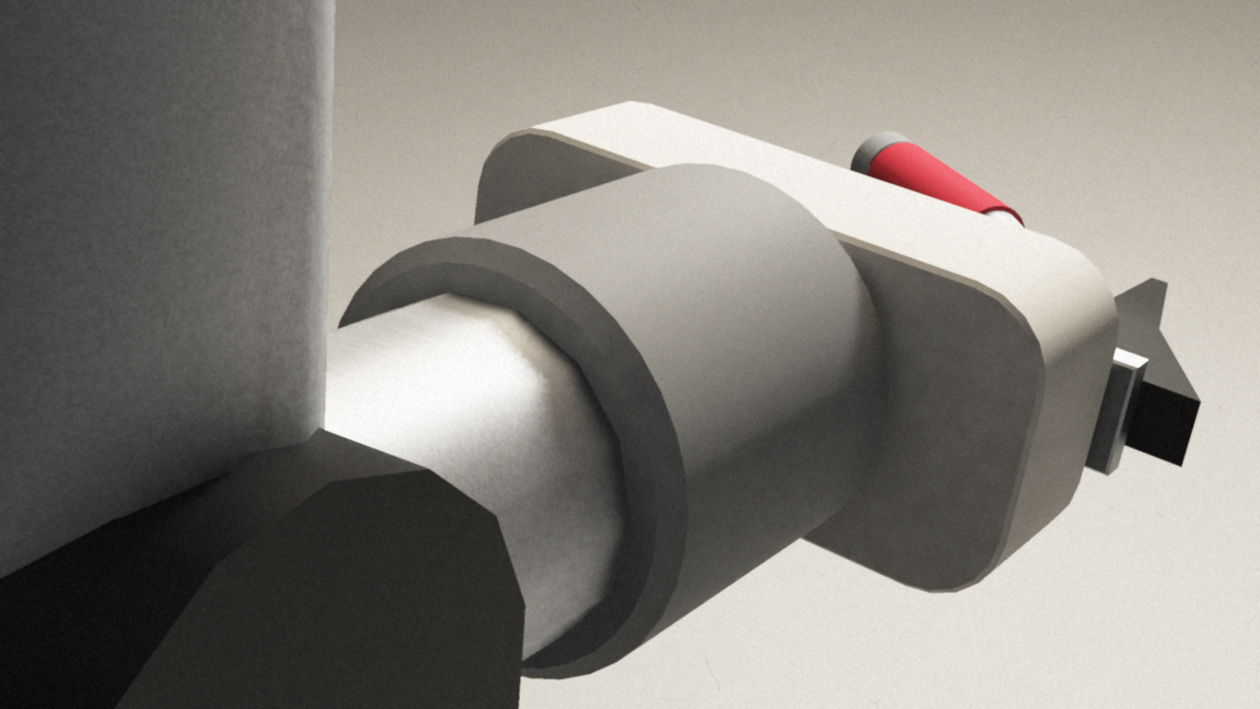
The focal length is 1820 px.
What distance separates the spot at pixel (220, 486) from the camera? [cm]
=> Depth: 17 cm.
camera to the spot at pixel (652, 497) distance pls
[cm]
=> Looks like 24 cm.
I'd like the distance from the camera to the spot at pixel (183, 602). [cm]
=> 16 cm or so.
